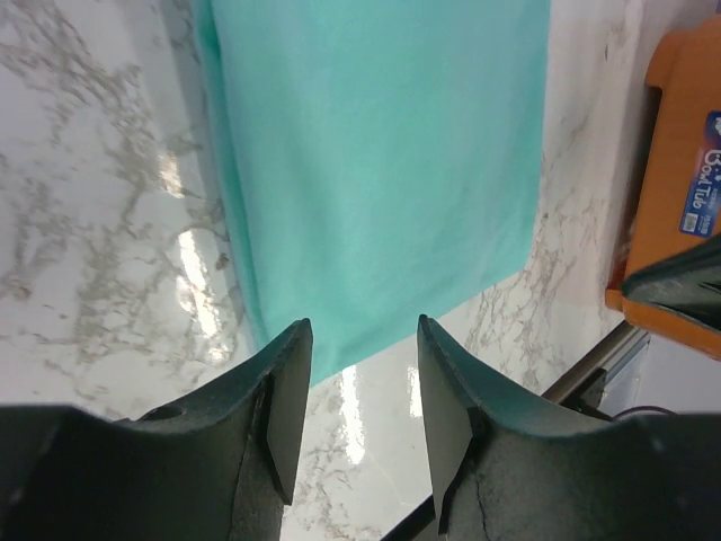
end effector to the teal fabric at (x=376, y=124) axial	0.113 m
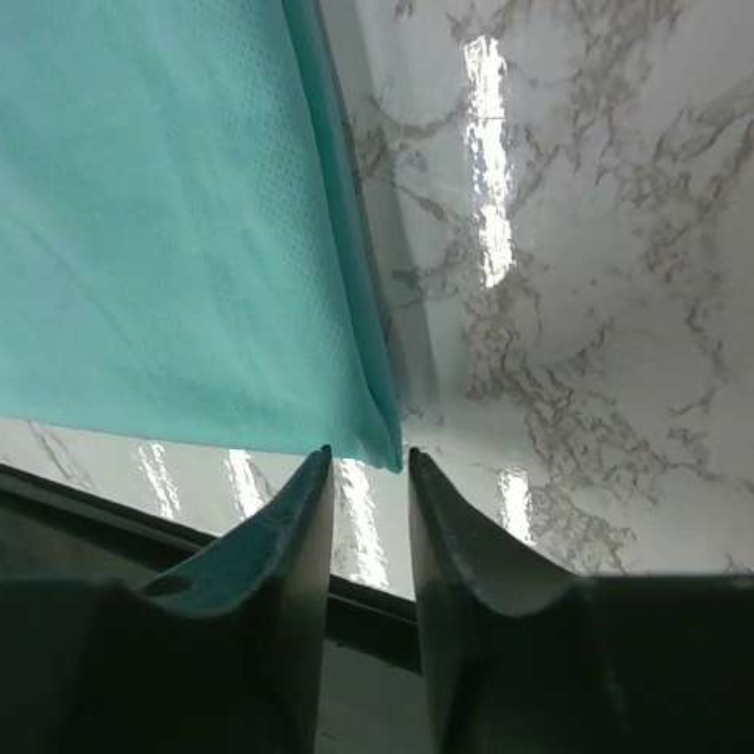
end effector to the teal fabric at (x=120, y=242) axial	0.066 m
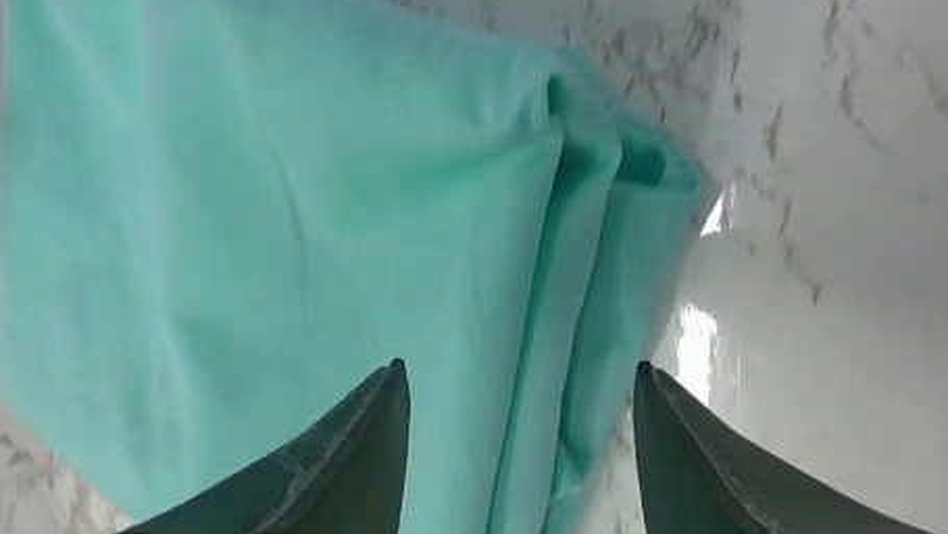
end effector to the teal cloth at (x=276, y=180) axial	0.067 m
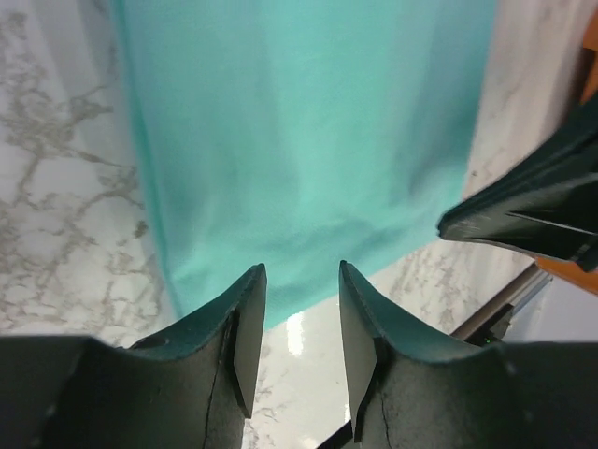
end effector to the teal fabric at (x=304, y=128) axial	0.064 m
